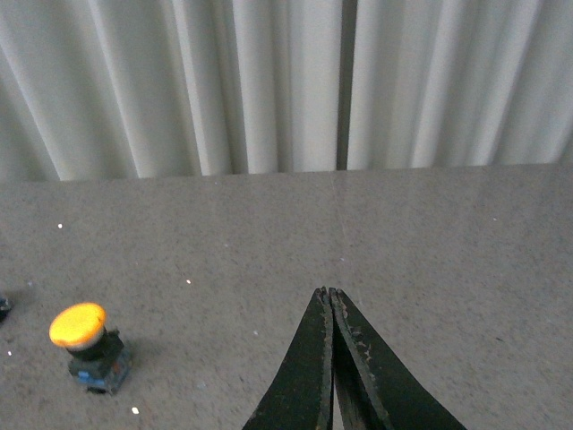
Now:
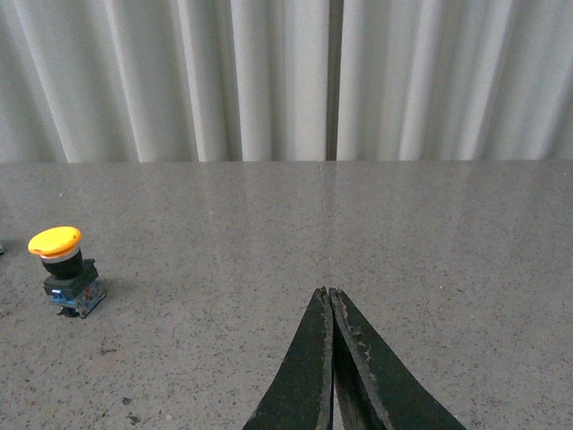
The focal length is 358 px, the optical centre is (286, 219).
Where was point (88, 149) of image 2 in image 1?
[81, 164]
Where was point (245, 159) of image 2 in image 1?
[251, 172]
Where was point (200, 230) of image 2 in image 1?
[219, 270]
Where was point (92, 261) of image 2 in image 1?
[116, 332]
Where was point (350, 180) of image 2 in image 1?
[365, 196]
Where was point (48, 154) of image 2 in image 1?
[37, 169]
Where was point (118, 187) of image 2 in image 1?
[121, 213]
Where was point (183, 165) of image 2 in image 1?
[187, 180]
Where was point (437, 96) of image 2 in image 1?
[452, 100]
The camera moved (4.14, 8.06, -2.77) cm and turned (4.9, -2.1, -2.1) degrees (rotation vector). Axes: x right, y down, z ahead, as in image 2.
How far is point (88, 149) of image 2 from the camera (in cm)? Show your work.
Same point in image 1: (81, 164)
Lens distortion: small
Without the rotation = (81, 164) rotated by (-4.9, 2.1, 2.1) degrees = (102, 189)
Disparity in y = 189 - 149 = 40 px
Pixels from centre = 189 - 219 = -30 px
Depth = (focal length × move down - pixels from centre × move ahead) / disparity = (358 × 8.06 - (-30) × (-2.77)) / 40 = (2885.48 - 83.1) / 40 = 2802.38 / 40 = 70.1 cm
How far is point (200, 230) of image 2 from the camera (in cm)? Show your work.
Same point in image 1: (219, 270)
Lens distortion: small
Without the rotation = (219, 270) rotated by (-4.9, 2.1, 2.1) degrees = (229, 299)
Disparity in y = 299 - 230 = 69 px
Pixels from centre = 299 - 219 = 80 px
Depth = (focal length × move down - pixels from centre × move ahead) / disparity = (358 × 8.06 - 80 × (-2.77)) / 69 = (2885.48 - (-221.6)) / 69 = 3107.08 / 69 = 45.0 cm
